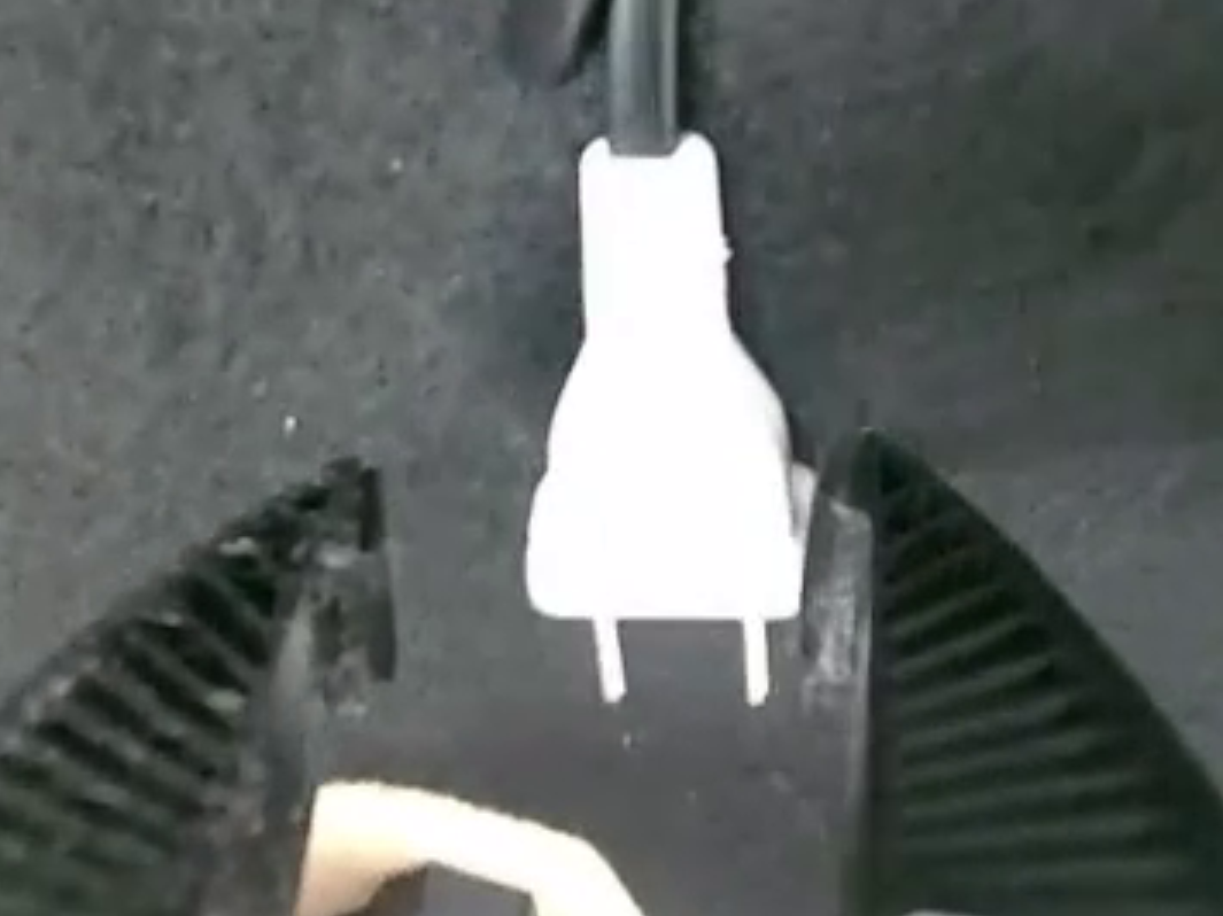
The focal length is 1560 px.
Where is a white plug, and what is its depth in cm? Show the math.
Position in the image: (673, 490)
Endpoints: (560, 407), (786, 433)
Apparent size = √((786 - 560)² + (433 - 407)²) = 227 px
True size ≈ 1.8 cm
Depth = focal length × true size / apparent size = 1560 × 1.8 / 227 = 12.4 cm
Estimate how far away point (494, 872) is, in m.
0.17
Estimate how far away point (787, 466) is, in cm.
12.4
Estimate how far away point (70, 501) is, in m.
0.14
